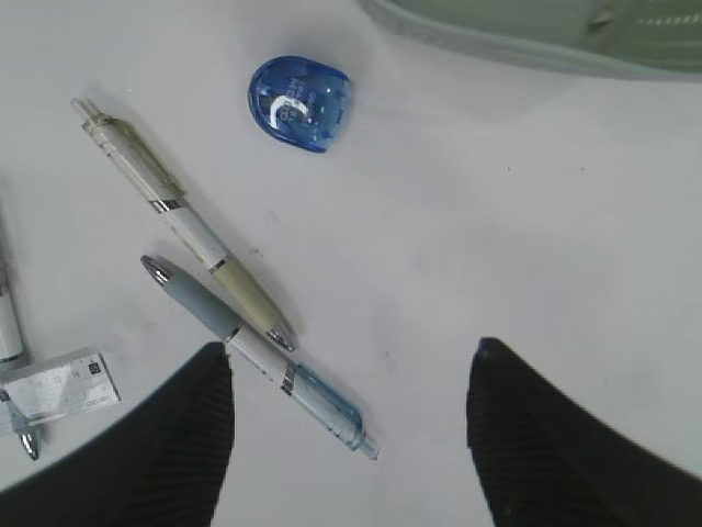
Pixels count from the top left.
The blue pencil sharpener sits nine inches from the camera.
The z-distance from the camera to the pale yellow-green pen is nine inches.
